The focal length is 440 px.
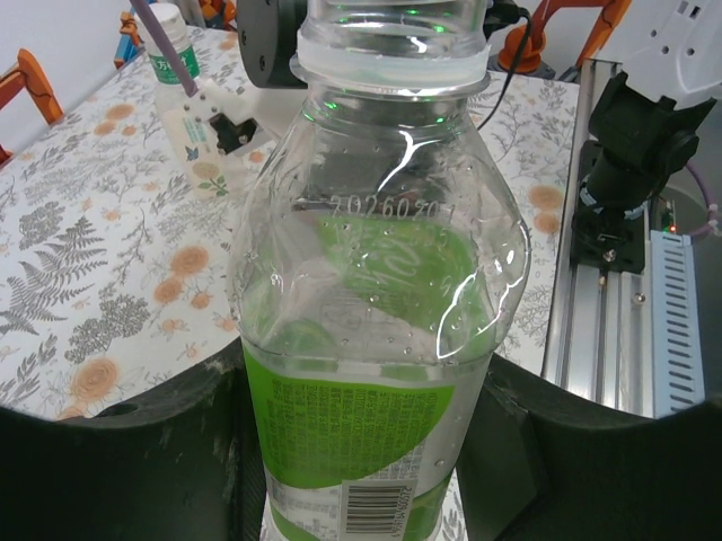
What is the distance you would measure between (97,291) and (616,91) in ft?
1.780

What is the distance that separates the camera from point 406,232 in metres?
0.075

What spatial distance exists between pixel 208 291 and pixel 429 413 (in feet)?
1.332

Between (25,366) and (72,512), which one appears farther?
(25,366)

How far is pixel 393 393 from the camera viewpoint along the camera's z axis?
0.260ft

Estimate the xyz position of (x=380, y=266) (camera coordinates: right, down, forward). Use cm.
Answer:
(0.4, -0.1, 7.5)

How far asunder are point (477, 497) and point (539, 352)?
0.334 m

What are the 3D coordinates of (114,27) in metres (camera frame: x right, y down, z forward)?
(-0.410, -0.413, 0.739)

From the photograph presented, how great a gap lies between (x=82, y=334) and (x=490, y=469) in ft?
1.483

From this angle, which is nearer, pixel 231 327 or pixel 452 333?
pixel 452 333

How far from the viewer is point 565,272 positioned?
0.452 m

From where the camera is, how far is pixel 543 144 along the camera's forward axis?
56.8 cm

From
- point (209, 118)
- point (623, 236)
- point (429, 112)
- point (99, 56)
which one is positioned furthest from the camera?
point (99, 56)

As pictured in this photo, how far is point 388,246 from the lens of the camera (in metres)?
0.075

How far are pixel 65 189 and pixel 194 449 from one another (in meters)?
0.605

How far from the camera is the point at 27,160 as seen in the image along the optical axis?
594 millimetres

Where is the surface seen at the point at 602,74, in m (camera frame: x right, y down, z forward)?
(0.370, -0.295, 0.657)

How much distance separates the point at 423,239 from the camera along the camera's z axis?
76 mm

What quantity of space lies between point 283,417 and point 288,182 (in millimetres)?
46

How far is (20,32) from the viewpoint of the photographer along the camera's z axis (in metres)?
0.607

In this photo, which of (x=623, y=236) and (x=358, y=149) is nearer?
(x=358, y=149)

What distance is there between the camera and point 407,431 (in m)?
0.086

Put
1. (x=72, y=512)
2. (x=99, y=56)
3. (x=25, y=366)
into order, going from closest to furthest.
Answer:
(x=72, y=512) < (x=25, y=366) < (x=99, y=56)
